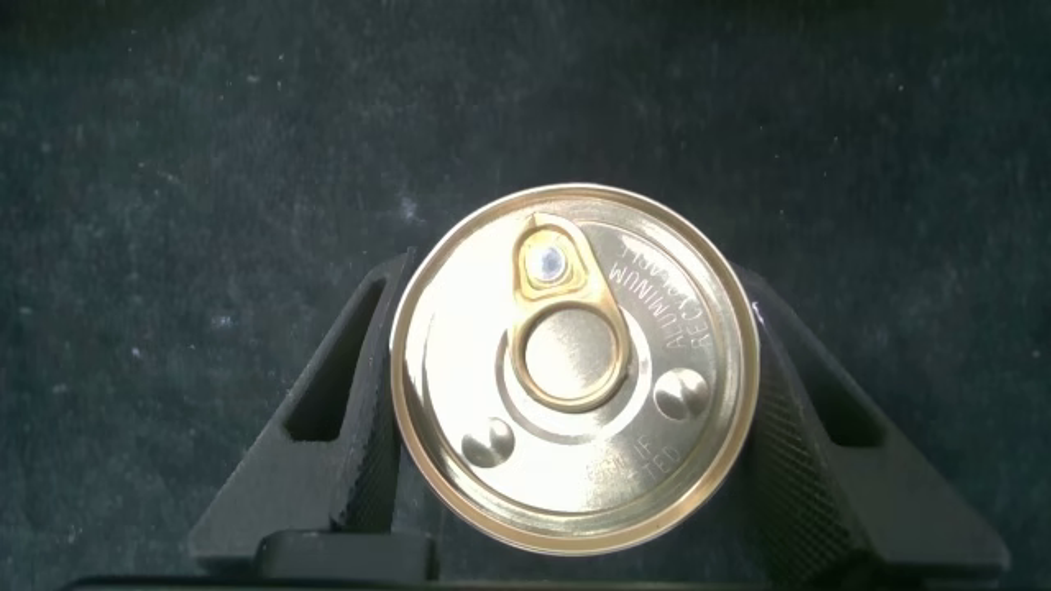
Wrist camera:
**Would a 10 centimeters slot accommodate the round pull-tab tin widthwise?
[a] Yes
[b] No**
a

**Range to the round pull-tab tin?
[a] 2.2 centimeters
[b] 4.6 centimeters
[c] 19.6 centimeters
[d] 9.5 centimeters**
d

